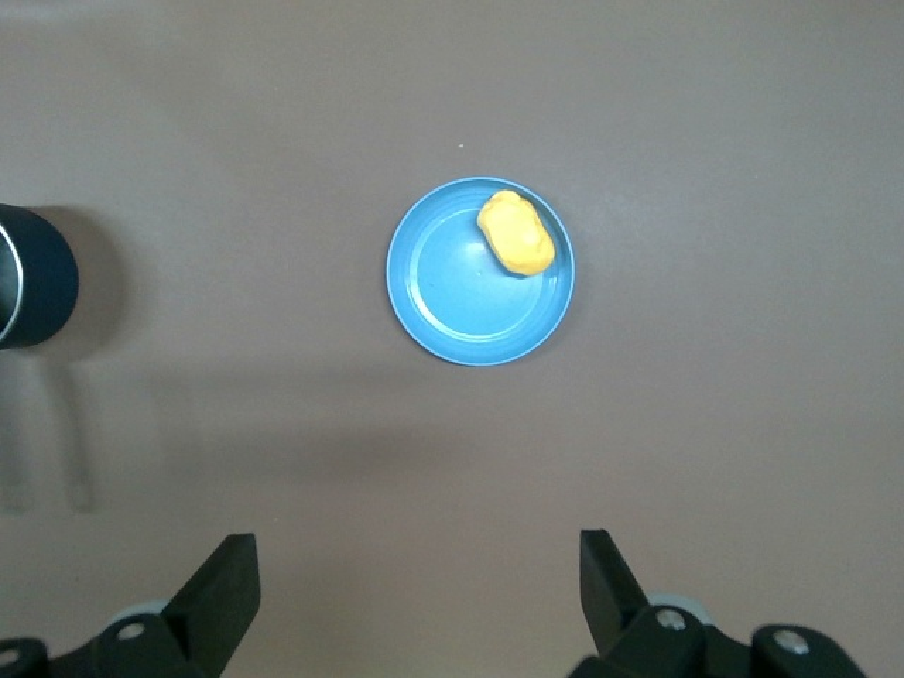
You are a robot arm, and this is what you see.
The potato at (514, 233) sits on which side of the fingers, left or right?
Right.
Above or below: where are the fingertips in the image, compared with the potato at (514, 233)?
Below.
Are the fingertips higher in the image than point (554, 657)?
Yes.
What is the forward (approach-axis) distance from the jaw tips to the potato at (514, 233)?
40 centimetres.
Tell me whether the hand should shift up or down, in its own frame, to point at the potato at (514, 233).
Up.
